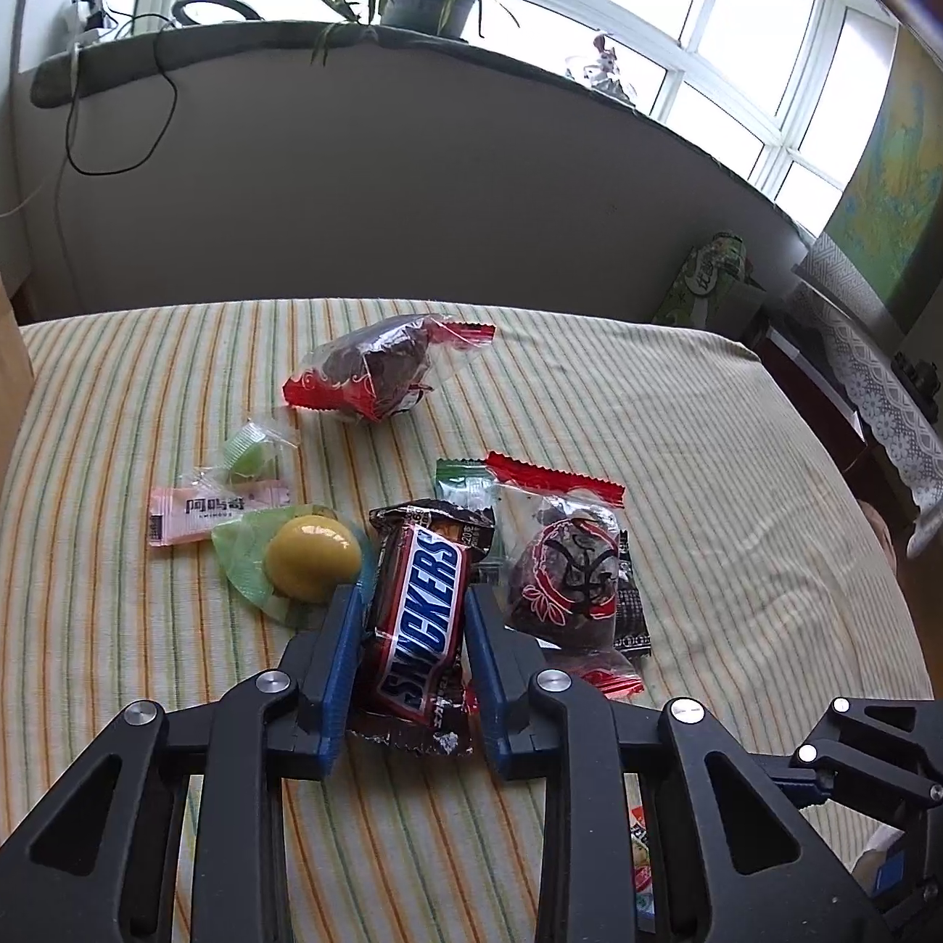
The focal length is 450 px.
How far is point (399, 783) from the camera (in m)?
0.102
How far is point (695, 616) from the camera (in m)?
0.154
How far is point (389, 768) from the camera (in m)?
0.104
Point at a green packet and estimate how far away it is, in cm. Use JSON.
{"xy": [241, 542], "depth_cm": 13.2}
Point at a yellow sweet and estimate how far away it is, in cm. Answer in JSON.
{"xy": [314, 555], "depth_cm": 12.3}
